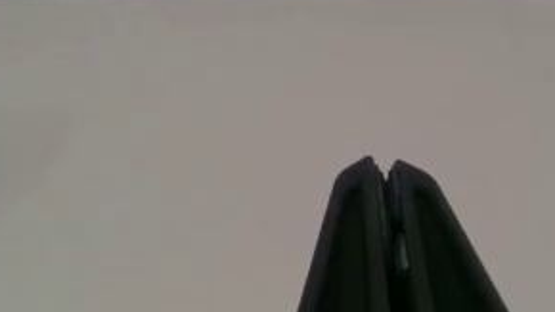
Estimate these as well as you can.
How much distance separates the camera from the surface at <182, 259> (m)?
0.411 metres
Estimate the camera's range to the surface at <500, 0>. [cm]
68.3 centimetres
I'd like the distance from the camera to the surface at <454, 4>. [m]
0.678 metres
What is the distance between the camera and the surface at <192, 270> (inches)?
15.9 inches
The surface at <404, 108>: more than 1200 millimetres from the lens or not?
no
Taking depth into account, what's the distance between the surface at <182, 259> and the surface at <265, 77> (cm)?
22.2 centimetres
